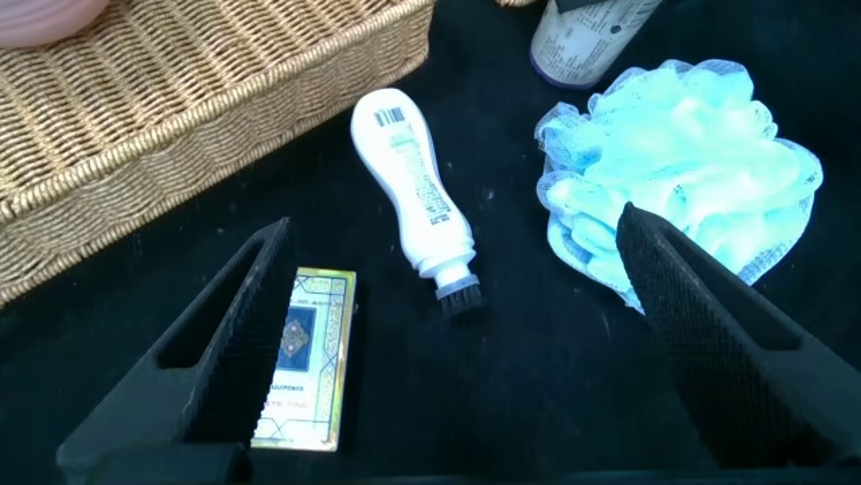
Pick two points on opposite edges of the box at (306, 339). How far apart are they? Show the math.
True span ≈ 9.6 cm
Opposite edges: (295, 450), (314, 268)
Span in pixels = sqrt((314 - 295)^2 + (450 - 268)^2) = 183 px
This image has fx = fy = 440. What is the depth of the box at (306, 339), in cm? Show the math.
Distance = focal length * true span / span in pixels = 440 * 9.6 / 183 = 23.1 cm
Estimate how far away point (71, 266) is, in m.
0.25
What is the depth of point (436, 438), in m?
0.25
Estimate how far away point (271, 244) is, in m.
0.10
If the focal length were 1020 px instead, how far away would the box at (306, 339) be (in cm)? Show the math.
Distance = focal length * true span / span in pixels = 1020 * 9.6 / 183 = 53.5 cm
